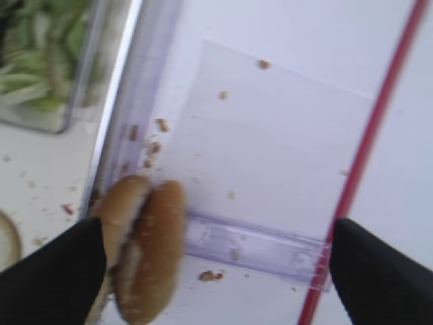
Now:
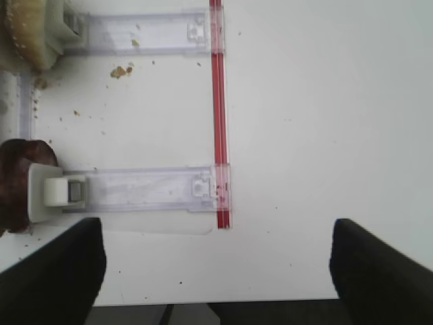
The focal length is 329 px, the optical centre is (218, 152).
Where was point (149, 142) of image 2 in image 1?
out of view
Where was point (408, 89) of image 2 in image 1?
out of view
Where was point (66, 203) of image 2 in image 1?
out of view
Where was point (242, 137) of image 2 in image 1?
out of view
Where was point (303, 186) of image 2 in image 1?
out of view
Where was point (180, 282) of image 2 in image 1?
out of view
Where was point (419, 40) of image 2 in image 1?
out of view
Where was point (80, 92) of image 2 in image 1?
hidden
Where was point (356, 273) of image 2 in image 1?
on the gripper
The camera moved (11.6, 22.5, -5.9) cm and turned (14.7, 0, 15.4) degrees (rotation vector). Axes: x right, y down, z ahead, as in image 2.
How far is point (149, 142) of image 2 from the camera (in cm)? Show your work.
Match in image 1: out of view, so can't triangulate
Estimated depth ≈ 27.9 cm
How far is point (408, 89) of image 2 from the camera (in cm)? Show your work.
Match in image 1: out of view, so can't triangulate
Estimated depth ≈ 28.5 cm
